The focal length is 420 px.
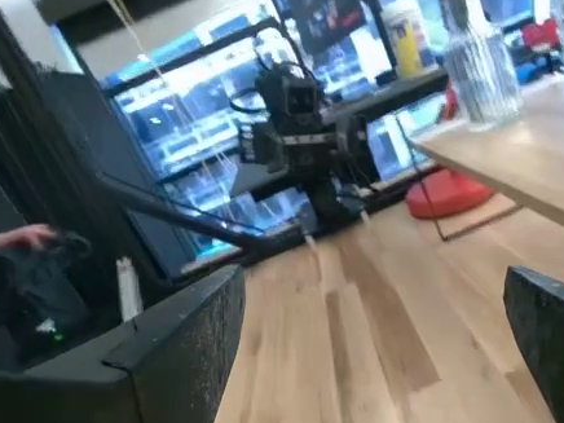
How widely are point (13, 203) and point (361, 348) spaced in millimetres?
2150

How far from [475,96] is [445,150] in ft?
0.199

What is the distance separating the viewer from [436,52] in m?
1.234

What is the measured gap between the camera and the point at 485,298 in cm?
39.3

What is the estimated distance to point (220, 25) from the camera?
3.142 m

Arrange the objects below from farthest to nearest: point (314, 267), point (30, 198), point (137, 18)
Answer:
point (137, 18), point (30, 198), point (314, 267)

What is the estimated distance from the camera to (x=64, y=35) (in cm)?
331.8

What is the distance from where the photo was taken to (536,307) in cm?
8.6

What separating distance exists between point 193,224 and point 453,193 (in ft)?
1.499

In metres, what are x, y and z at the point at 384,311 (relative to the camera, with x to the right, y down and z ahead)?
(0.114, 0.110, 0.455)

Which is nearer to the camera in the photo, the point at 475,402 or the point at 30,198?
the point at 475,402

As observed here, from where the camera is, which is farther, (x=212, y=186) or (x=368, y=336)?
(x=212, y=186)

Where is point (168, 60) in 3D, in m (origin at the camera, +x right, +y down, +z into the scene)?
(-0.829, -1.129, 3.264)

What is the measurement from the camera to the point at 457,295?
41.8cm

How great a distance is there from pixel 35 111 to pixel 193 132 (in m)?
2.697

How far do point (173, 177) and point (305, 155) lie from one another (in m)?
2.997

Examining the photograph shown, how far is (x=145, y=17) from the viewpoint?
3206 mm

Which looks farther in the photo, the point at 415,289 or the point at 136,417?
the point at 415,289

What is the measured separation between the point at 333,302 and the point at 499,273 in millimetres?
204

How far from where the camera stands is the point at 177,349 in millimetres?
75

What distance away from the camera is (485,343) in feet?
1.111

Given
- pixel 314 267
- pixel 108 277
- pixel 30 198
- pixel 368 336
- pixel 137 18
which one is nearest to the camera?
pixel 368 336

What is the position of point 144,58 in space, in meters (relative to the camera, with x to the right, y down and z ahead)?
(-1.012, -1.140, 3.289)
